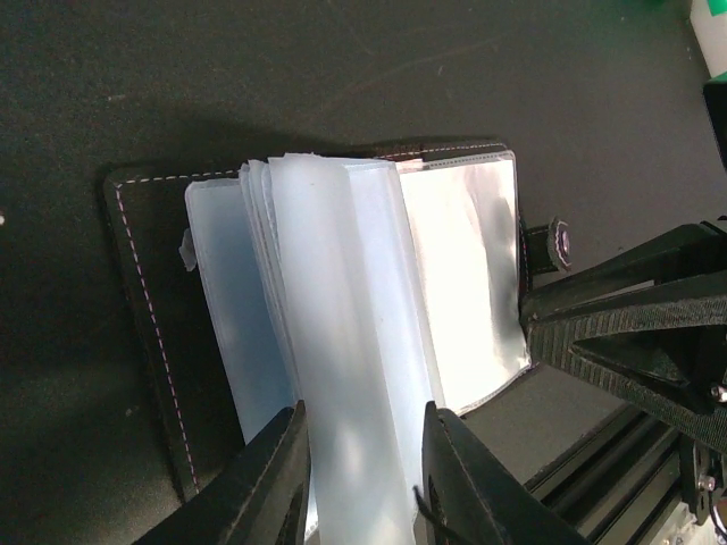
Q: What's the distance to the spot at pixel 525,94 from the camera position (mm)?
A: Looks like 204 mm.
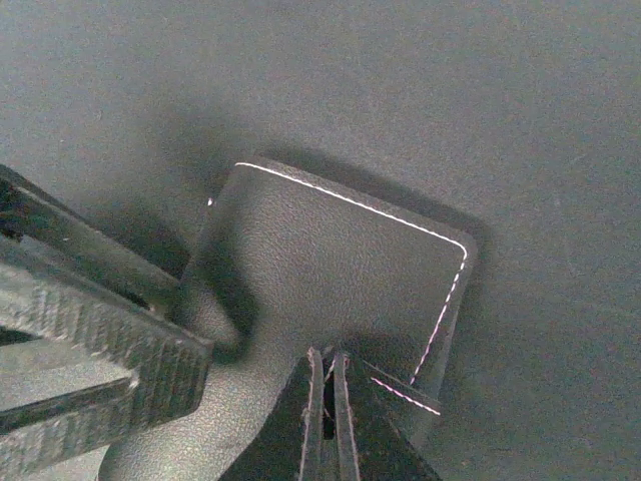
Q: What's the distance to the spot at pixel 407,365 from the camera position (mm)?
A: Looks like 102 mm.
